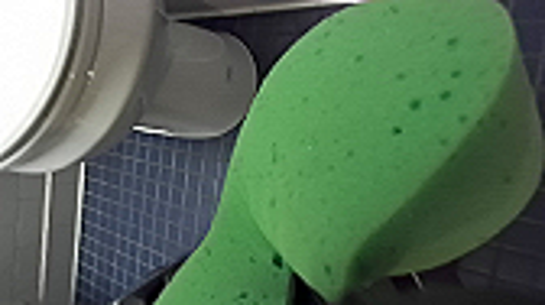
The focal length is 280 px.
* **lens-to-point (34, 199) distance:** 866 mm
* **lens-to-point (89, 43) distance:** 252 mm
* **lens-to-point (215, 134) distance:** 676 mm
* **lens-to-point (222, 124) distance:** 646 mm
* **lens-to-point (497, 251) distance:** 456 mm
